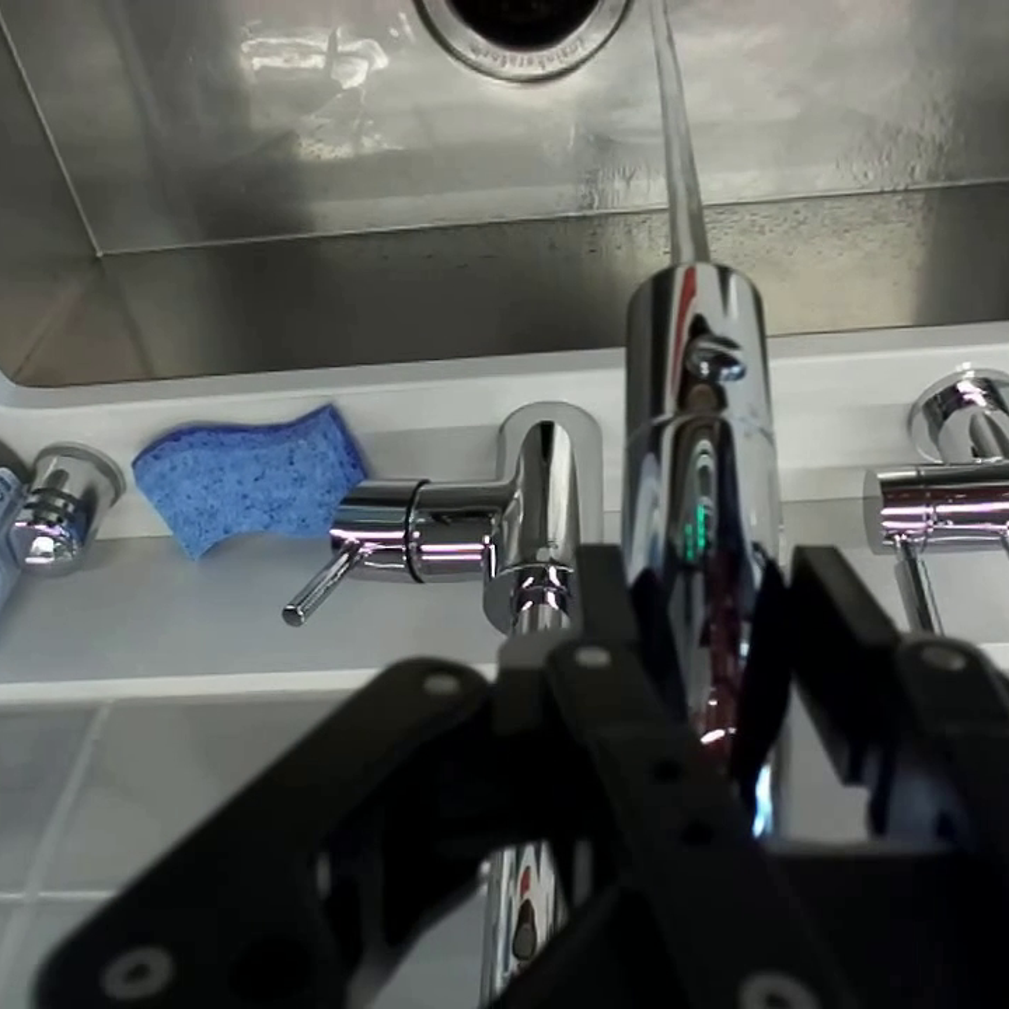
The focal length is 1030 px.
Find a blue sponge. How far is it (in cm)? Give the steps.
Pixel: (231, 478)
Edge pixels: (149, 499), (362, 462)
Size in pixels = sqrt((362 - 149)**2 + (499 - 462)**2) = 216 px
True size ~ 11.1 cm
Distance = focal length * true size / size in pixels = 1030 * 11.1 / 216 = 52.9 cm
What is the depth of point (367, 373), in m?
0.512
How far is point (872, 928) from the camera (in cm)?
8.6
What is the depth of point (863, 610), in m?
0.142
